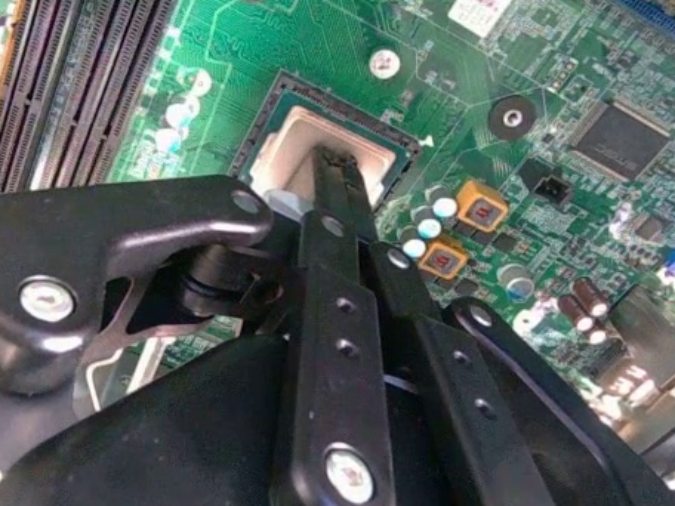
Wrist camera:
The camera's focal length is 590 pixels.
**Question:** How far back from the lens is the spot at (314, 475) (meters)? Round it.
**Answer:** About 0.06 meters.

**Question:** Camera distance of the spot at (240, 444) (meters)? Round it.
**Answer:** About 0.07 meters.

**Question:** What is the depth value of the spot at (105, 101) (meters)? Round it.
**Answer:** About 0.14 meters.

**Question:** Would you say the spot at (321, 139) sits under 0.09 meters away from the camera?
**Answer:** No.

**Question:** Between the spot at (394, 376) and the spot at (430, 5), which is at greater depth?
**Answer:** The spot at (430, 5).

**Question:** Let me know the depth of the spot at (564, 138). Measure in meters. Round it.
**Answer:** About 0.16 meters.

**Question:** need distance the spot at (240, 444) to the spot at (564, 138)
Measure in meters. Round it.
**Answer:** About 0.13 meters.

